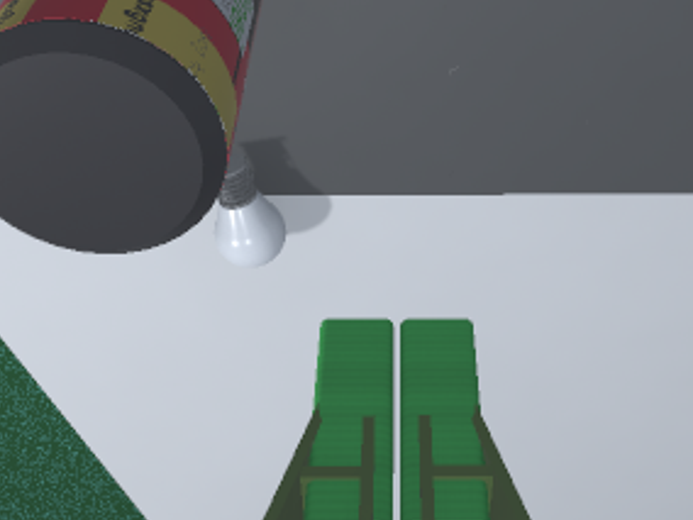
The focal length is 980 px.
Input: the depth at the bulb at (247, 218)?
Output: ~33.9 cm
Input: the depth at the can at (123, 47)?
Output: ~17.4 cm
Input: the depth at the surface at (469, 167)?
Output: ~34.8 cm
